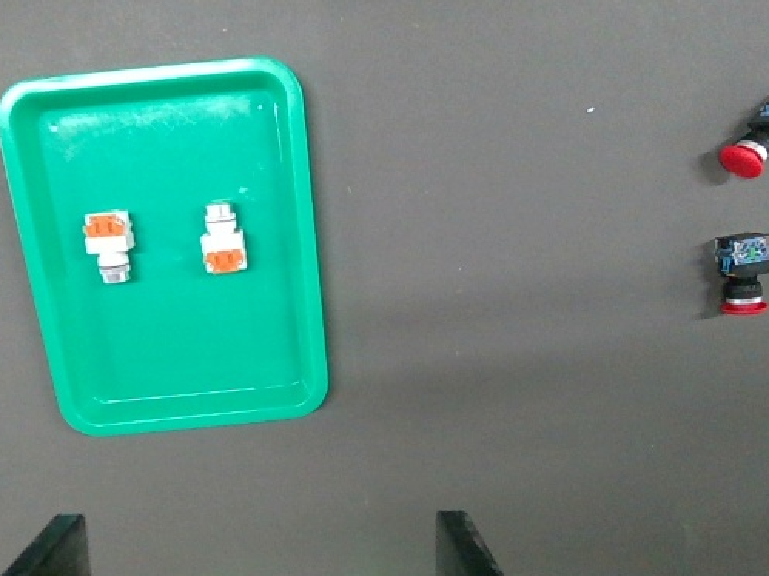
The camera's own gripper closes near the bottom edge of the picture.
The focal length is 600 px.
How far away along the pointing direction is the green tray at column 182, row 347 from the gripper fingertips?

roughly 0.433 metres

what in-plane offset gets the end effector aligned with the green tray at column 182, row 347 in the wrist cam view

0.109 metres to the left; 0.004 metres up

